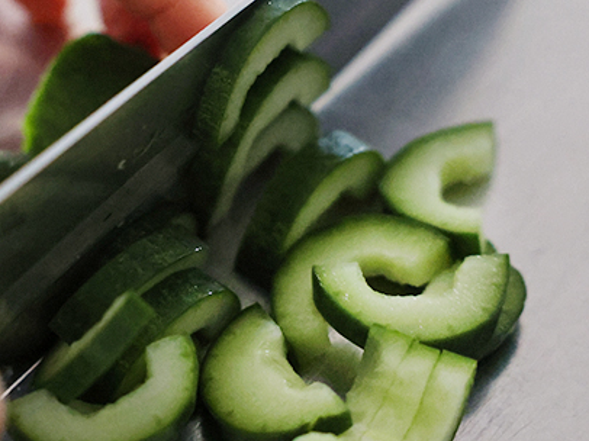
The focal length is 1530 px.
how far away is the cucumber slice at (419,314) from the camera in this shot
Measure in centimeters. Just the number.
32.1

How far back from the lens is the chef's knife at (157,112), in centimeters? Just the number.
32.6

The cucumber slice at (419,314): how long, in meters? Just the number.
0.039

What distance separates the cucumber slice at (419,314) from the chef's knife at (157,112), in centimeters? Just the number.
7.0

